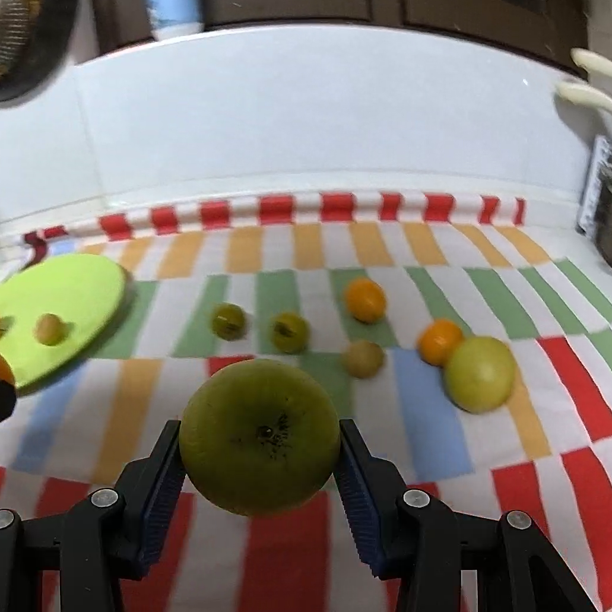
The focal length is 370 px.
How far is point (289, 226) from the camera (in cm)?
43.3
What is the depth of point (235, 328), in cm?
27.8
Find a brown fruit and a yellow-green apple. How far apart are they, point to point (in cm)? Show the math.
Brown fruit: at (364, 360), depth ≈ 23.4 cm
Yellow-green apple: at (479, 372), depth ≈ 19.1 cm
Gap across the image ≈ 6.3 cm
Depth gap = 23.4 − 19.1 = 4.3 cm
Distance = √(gap across the image² + depth gap²) = √(6.3² + 4.3²) = 7.6 cm
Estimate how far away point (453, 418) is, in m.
0.209
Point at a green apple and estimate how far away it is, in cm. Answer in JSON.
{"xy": [258, 438], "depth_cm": 9.2}
